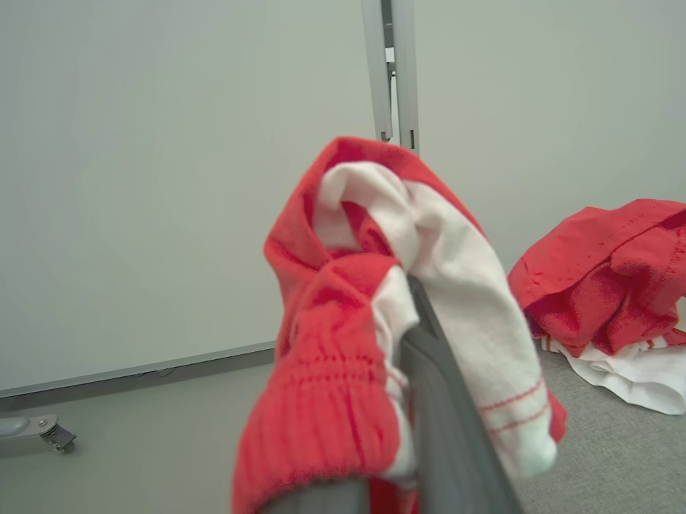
How far into the scene is the point at column 75, row 194, counting from the camera?
a) 94.2 cm
b) 65.7 cm
c) 45.8 cm
b) 65.7 cm

Which is nearer in depth, the point at column 384, row 223 or the point at column 44, row 380?
a) the point at column 384, row 223
b) the point at column 44, row 380
a) the point at column 384, row 223

Depth order question: does the point at column 537, row 318 come after the point at column 602, row 108 going away from the camera?
a) No
b) Yes
a) No

